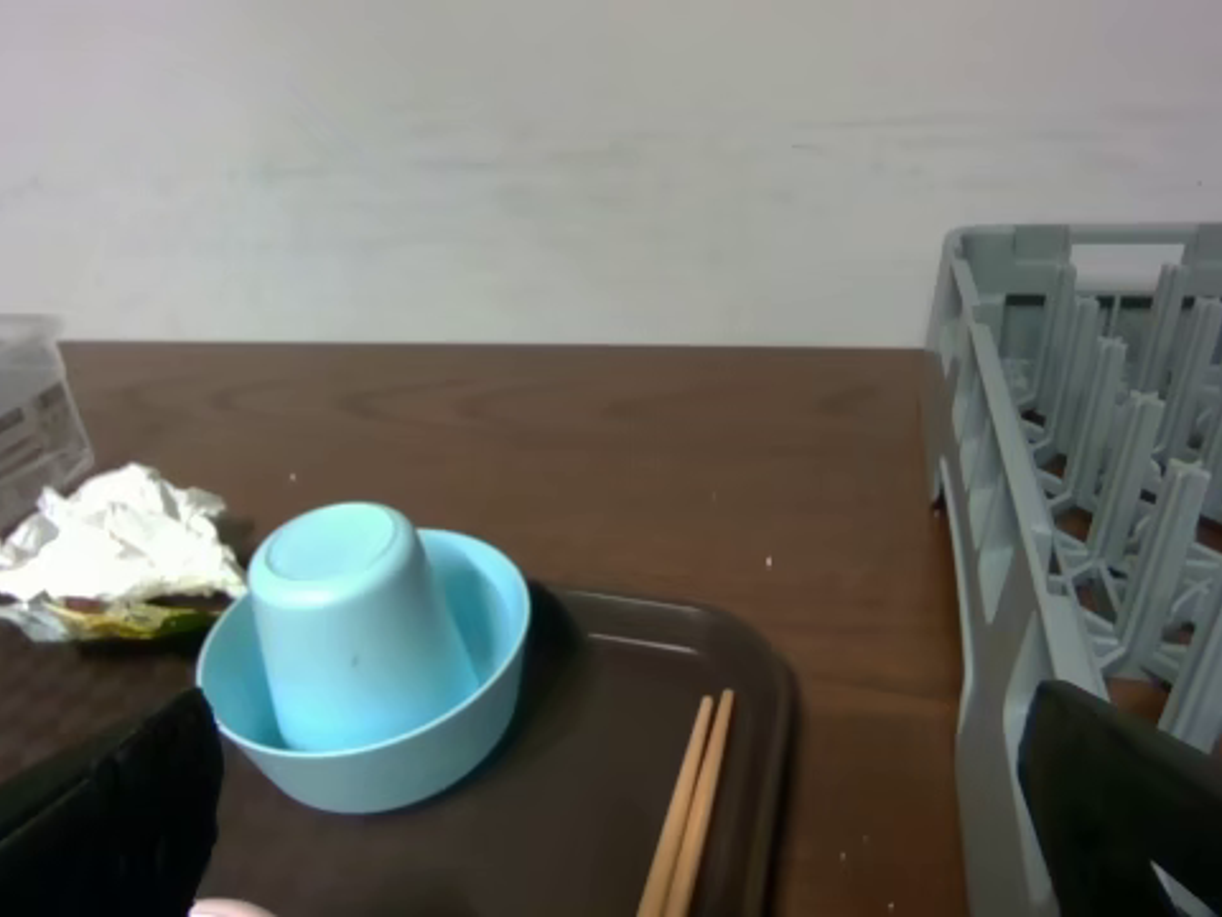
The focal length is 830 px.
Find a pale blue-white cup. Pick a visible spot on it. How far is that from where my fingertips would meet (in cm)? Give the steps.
Where the fingertips would meet: at (599, 758), depth ≈ 9.5 cm
Pale blue-white cup: at (367, 666), depth ≈ 26.6 cm
Forward = object depth − fingertip depth = 26.6 − 9.5 = 17.1 cm
Right of the fingertips ≈ -7.5 cm
Down from the fingertips ≈ 3.3 cm
Total distance = √(forward² + right² + down²) = √(17.1² + (-7.5)² + 3.3²) = 19.0 cm
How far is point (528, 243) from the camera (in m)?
0.61
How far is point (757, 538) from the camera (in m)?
0.41
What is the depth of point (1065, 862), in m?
0.09
